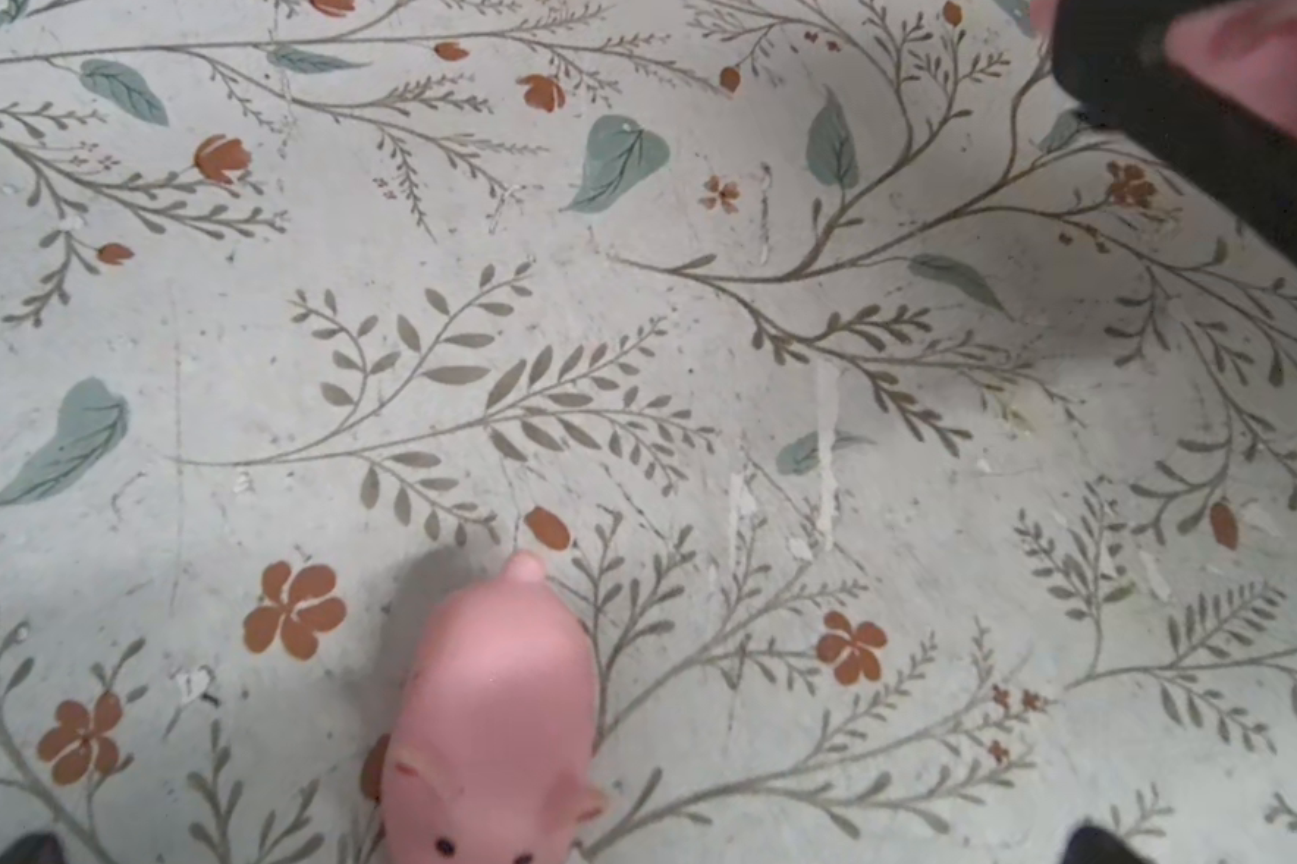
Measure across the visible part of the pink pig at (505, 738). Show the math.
Real size ≈ 3.0 cm
Edges: (389, 744), (593, 734)
Size in pixels = √((593 - 389)² + (744 - 734)²) = 204 px
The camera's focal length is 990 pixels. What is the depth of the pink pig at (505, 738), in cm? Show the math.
Distance from the camera = focal length · real size / size in pixels = 990 · 3.0 / 204 = 14.6 cm
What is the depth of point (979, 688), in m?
0.19
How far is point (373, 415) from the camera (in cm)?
19.3
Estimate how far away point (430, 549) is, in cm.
18.2
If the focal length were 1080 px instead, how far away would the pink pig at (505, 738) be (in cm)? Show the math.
Distance from the camera = focal length · real size / size in pixels = 1080 · 3.0 / 204 = 15.9 cm
